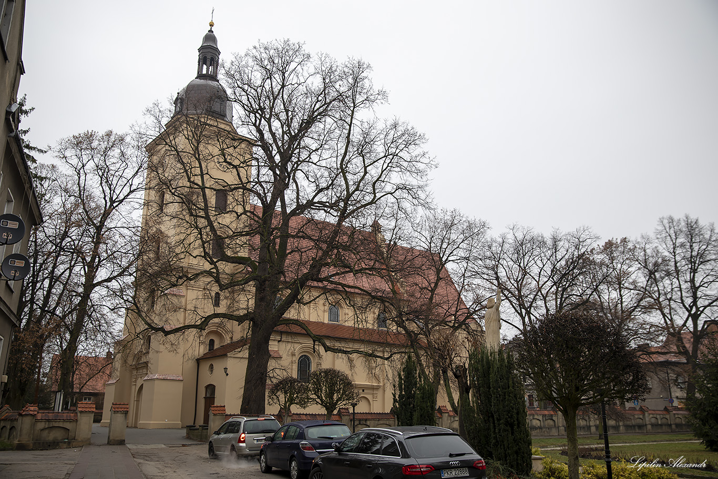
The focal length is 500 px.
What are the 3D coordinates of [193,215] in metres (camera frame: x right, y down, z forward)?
(-6.30, -0.92, 19.02)

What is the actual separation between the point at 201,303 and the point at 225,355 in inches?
191

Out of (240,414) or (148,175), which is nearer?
(240,414)

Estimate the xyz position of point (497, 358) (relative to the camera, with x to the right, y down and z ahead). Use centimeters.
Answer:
(364, 313, 1315)

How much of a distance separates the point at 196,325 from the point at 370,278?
302 inches

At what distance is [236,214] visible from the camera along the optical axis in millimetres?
20266

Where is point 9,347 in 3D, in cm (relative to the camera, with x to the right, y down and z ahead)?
(-1197, 371, 1714)

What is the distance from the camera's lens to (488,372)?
522 inches

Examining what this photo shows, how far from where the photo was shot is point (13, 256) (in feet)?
40.9

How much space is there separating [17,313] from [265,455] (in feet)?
42.2

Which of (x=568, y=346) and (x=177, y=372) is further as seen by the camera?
(x=177, y=372)

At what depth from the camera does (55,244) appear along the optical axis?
2308 centimetres

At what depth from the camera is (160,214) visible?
25406 millimetres

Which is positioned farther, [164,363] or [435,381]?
[164,363]

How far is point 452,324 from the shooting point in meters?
24.7

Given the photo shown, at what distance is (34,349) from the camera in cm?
2134

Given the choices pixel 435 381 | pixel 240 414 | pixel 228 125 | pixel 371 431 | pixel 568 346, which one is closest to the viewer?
pixel 371 431

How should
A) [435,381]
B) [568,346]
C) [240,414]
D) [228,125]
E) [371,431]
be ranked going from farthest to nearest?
[228,125] > [435,381] > [240,414] > [568,346] > [371,431]

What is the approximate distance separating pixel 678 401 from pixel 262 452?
167 feet

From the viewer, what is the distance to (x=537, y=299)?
104ft

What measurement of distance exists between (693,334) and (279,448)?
3552 cm

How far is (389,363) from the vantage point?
22.7m

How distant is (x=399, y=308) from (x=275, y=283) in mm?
5035
